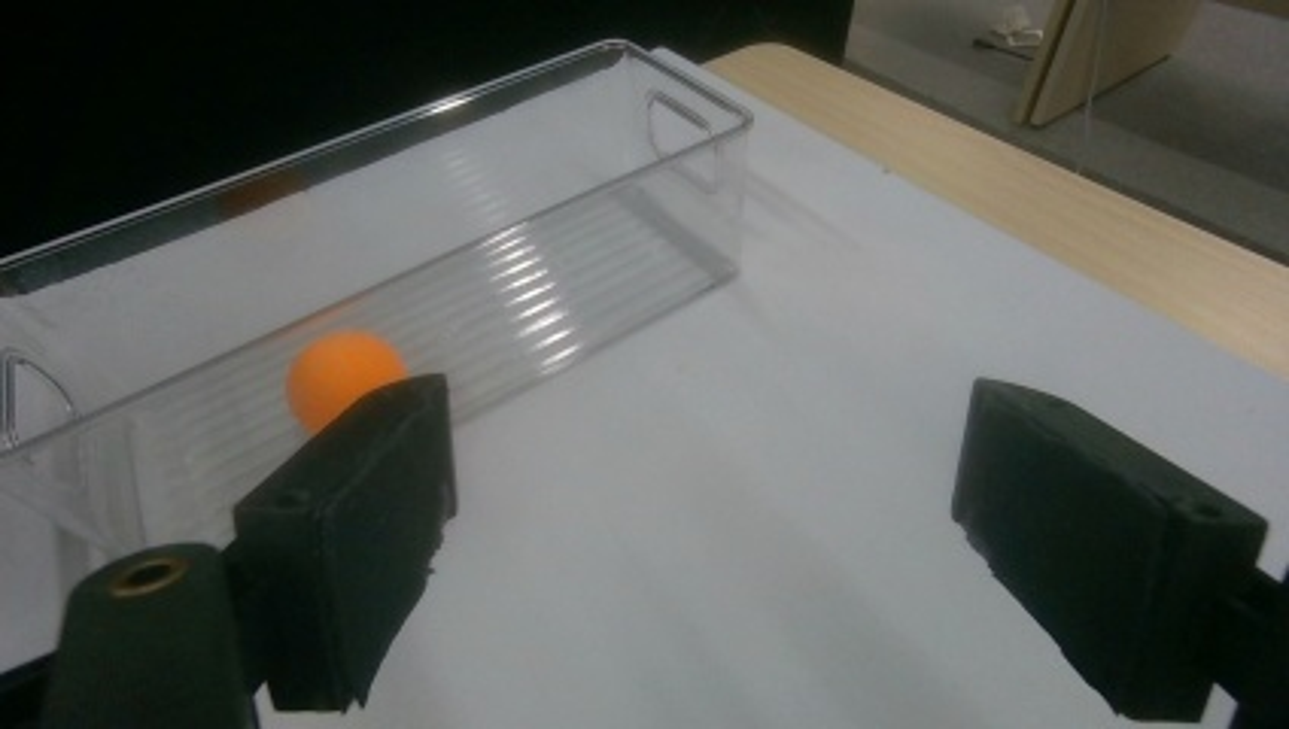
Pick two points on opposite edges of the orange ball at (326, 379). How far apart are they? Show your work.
Real size ~ 3.5 cm
Endpoints: (289, 403), (387, 342)
Size in the image = sqrt((387 - 289)**2 + (403 - 342)**2) = 115 px
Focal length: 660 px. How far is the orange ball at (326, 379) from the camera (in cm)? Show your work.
Depth = focal length * real size / size in the image = 660 * 3.5 / 115 = 20.1 cm
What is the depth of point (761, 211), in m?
0.327
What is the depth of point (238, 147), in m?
0.918
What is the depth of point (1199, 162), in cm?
143.9
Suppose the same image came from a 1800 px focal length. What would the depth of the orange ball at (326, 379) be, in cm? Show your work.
Depth = focal length * real size / size in the image = 1800 * 3.5 / 115 = 54.8 cm
